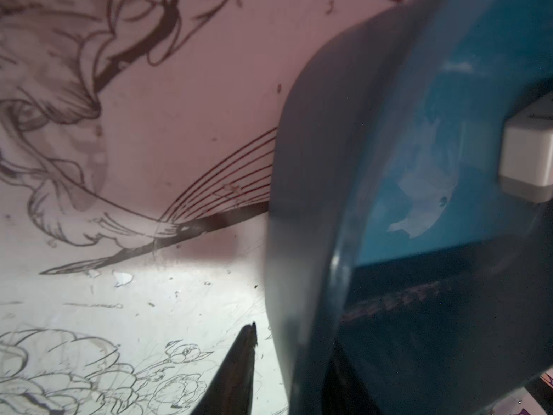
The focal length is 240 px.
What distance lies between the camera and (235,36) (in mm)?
78

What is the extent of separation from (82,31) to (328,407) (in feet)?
0.400

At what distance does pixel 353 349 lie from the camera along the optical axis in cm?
13.3

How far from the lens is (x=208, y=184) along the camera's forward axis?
0.310 ft

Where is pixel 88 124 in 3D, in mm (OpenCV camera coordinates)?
(-57, -24, 76)

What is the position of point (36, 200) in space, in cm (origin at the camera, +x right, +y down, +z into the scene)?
(-7.6, -0.2, 8.0)

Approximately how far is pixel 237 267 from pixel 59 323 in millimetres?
71

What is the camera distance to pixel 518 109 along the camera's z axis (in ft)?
0.394

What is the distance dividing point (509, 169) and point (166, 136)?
6.92 inches

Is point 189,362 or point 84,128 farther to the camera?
point 189,362

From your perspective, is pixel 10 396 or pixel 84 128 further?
pixel 10 396

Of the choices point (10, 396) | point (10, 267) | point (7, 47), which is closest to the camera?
point (7, 47)

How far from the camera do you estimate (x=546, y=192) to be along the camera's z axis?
0.391 feet

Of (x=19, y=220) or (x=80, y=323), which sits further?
(x=80, y=323)

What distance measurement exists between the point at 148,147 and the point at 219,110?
0.087 feet

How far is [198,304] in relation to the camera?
0.117 meters

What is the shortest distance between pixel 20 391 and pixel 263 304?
0.346 feet

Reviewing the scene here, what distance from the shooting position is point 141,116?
7.9cm

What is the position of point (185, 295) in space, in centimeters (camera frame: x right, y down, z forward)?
(-4.1, 3.8, 11.2)

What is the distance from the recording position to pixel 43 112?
0.072 metres

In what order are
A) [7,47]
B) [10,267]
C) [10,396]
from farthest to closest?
[10,396], [10,267], [7,47]

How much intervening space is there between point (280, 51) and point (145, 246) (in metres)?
0.085

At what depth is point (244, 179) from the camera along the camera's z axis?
0.099 m
